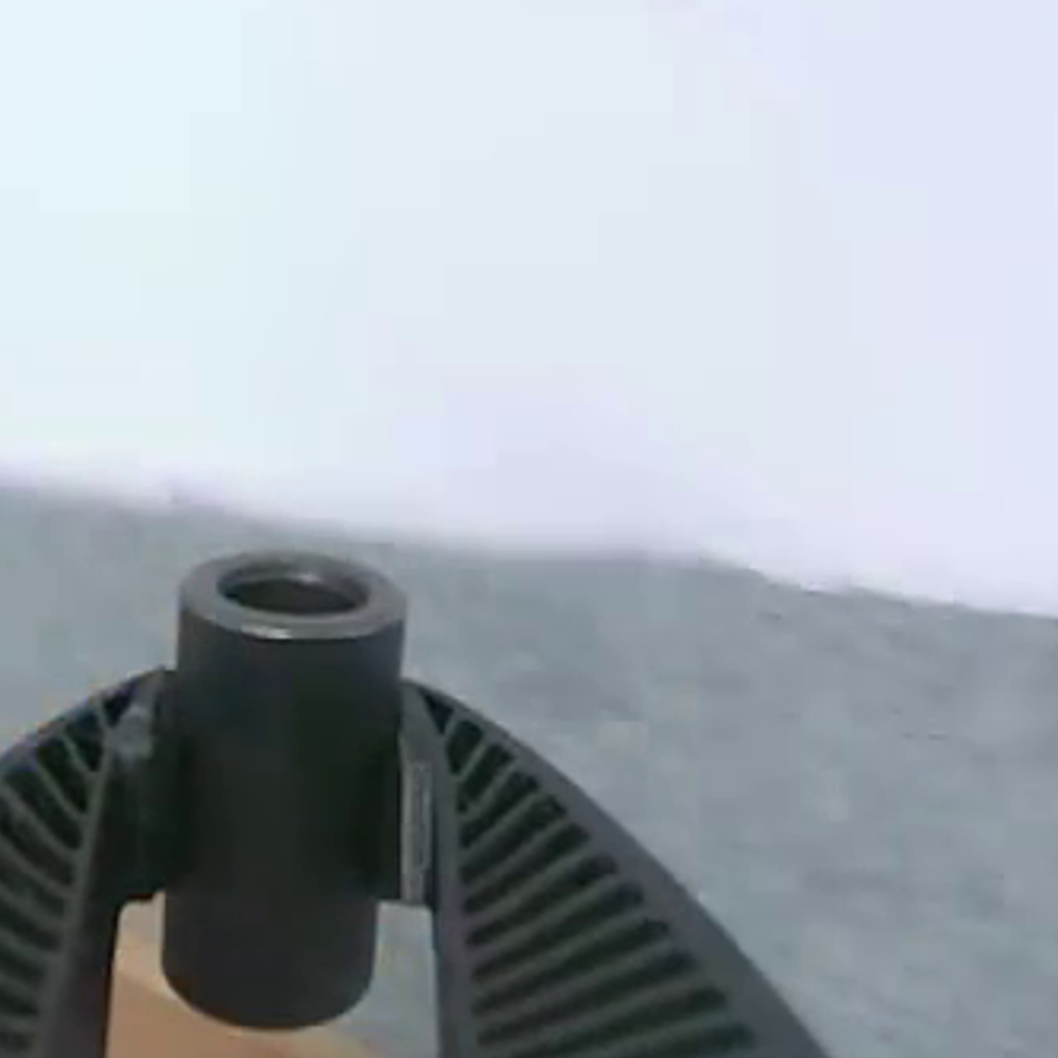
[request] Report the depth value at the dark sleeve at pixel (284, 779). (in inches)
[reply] 4.4 inches
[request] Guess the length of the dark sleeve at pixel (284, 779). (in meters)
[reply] 0.039 meters
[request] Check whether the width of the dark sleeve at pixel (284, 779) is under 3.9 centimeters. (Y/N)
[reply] Y
